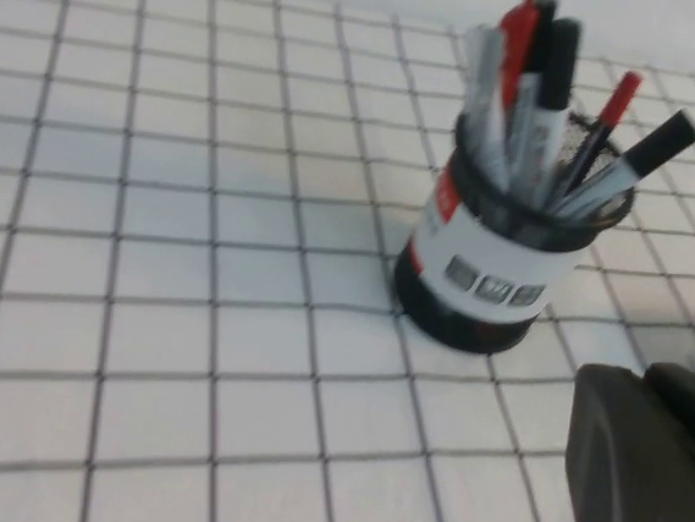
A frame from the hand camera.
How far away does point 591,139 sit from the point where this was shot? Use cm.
About 36 centimeters
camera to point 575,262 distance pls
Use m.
About 0.36 meters
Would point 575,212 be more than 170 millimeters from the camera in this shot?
Yep
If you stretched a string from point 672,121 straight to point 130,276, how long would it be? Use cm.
About 26 centimeters
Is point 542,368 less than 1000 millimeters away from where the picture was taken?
Yep
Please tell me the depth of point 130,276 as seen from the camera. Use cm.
About 37 centimeters
